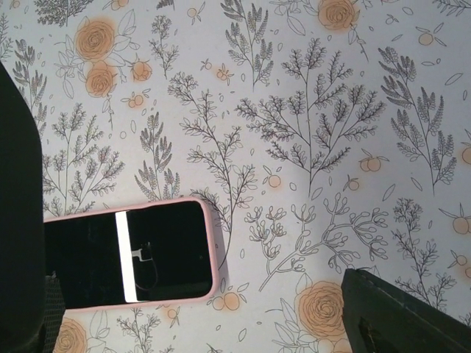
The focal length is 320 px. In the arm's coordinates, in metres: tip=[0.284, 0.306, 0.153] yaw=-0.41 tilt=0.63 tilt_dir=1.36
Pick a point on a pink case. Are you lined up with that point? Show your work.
Pink case: at (185, 198)
Spot straight below the gripper: (236, 258)
Gap right in the picture ≈ -0.036 m
Gap up in the picture ≈ 0.043 m
Picture right, in the arm's axes = (cos(yaw), sin(yaw)) = (cos(-0.41), sin(-0.41)) = (0.917, -0.399)
Picture up, in the arm's axes = (-sin(yaw), cos(yaw)) = (0.399, 0.917)
Move = gap right · picture right + gap up · picture up = -0.036 · (0.917, -0.399) + 0.043 · (0.399, 0.917) = (-0.016, 0.054) m
New position = tip + move = (0.284, 0.306) + (-0.016, 0.054) = (0.268, 0.360) m
Distance to move = √((-0.016)² + 0.054²) = 0.056 m
Lined up (within 0.02 m)? 0.056 ≥ 0.02, so no
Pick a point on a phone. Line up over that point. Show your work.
Phone: at (131, 254)
Spot straight below the gripper: (236, 258)
Gap right in the picture ≈ -0.078 m
Gap up in the picture ≈ 0.003 m
Picture right, in the arm's axes = (cos(yaw), sin(yaw)) = (cos(-0.41), sin(-0.41)) = (0.917, -0.399)
Picture up, in the arm's axes = (-sin(yaw), cos(yaw)) = (0.399, 0.917)
Move = gap right · picture right + gap up · picture up = -0.078 · (0.917, -0.399) + 0.003 · (0.399, 0.917) = (-0.070, 0.034) m
New position = tip + move = (0.284, 0.306) + (-0.070, 0.034) = (0.214, 0.340) m
Distance to move = √((-0.070)² + 0.034²) = 0.078 m
Lined up before moving (within 0.02 m)? 0.078 ≥ 0.02, so no
